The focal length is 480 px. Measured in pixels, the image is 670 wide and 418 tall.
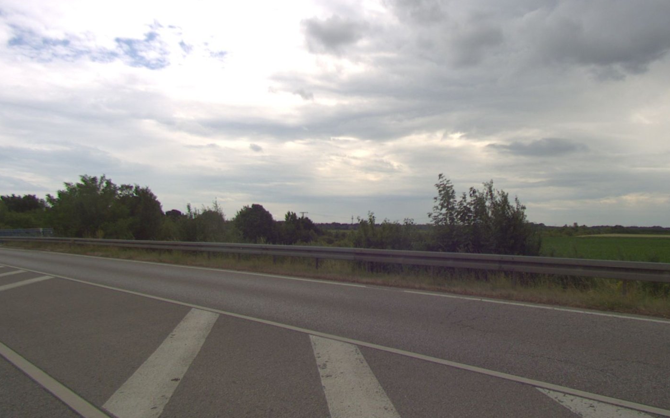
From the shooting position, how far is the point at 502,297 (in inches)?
336

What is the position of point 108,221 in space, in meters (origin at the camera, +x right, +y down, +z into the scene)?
(-15.62, 0.83, 34.03)

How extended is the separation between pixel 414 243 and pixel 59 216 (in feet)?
93.0

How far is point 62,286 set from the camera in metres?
11.8

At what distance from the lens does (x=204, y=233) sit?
22476 mm

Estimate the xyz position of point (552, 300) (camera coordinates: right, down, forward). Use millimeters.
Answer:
(3770, 1540, 7970)

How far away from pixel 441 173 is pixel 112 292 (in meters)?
8.75

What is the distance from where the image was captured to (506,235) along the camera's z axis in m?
13.1

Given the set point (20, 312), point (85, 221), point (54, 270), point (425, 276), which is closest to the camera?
point (20, 312)

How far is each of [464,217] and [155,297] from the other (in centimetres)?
776

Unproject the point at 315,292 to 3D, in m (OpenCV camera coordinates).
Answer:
(-0.37, 1.69, 9.87)

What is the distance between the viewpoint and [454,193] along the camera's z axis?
13506 millimetres

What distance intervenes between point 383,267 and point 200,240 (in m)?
11.0

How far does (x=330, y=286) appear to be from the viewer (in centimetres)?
1076

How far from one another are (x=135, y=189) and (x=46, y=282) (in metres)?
27.5

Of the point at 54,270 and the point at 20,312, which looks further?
the point at 54,270

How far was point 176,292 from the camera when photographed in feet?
33.9

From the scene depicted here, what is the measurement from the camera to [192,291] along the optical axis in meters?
10.4

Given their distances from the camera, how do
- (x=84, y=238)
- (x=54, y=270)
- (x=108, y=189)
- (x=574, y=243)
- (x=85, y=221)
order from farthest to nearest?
(x=108, y=189) > (x=85, y=221) > (x=84, y=238) > (x=574, y=243) > (x=54, y=270)

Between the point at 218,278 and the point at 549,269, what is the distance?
8.12 metres

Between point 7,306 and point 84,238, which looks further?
point 84,238

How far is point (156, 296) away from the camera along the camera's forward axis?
9779mm

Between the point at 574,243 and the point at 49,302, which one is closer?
the point at 49,302
